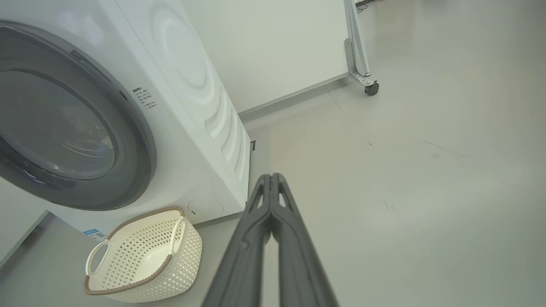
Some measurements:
depth to the spot at (x=45, y=126) (centimetres) ... 51.9
nearest pick (the spot at (x=120, y=265), the spot at (x=438, y=22)) ... spot at (x=120, y=265)
camera proximity the spot at (x=498, y=185) vs the spot at (x=249, y=105) ... spot at (x=498, y=185)
distance from camera to the spot at (x=124, y=197) (centimetres) ... 55.9
the spot at (x=322, y=201) depth estimate (centimetres) ... 62.8
3D dist the spot at (x=120, y=265) to the spot at (x=124, y=197) (centimetres) ... 25.4
